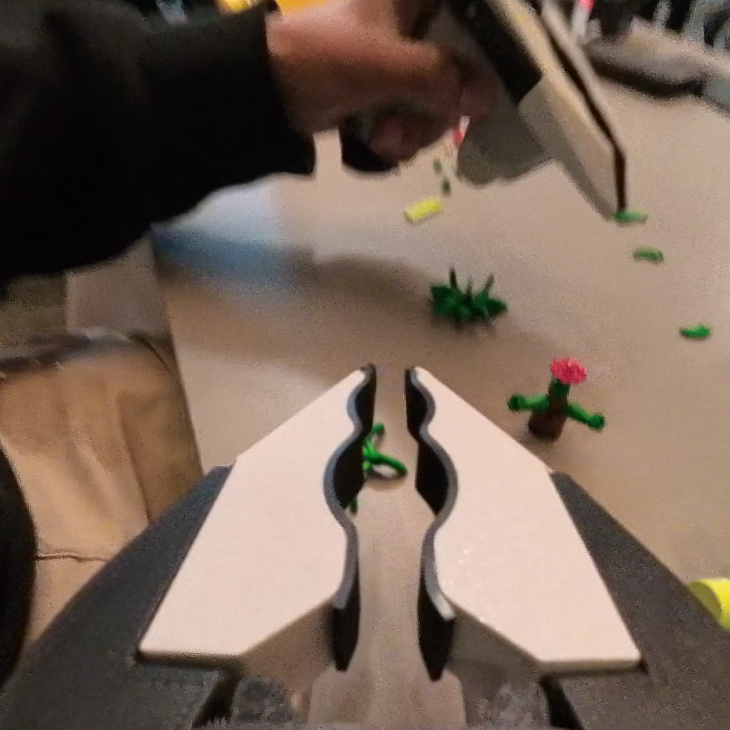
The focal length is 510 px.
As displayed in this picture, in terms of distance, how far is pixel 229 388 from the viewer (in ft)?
0.810

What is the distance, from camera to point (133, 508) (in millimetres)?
256

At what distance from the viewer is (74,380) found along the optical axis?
29.9 centimetres

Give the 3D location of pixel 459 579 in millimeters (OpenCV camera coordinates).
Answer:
(14, 31, 70)

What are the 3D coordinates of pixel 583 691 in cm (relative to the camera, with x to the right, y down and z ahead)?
(2.6, 3.9, 5.5)

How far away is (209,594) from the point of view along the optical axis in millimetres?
69

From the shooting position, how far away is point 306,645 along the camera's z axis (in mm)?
65

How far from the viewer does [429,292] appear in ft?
1.008

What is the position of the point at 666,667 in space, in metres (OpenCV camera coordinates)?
(0.037, 0.037, 0.057)

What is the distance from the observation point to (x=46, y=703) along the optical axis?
0.057 m

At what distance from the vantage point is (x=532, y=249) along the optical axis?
344 mm

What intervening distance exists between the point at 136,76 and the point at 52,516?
8.19 inches

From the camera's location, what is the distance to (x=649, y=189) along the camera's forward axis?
1.357 feet
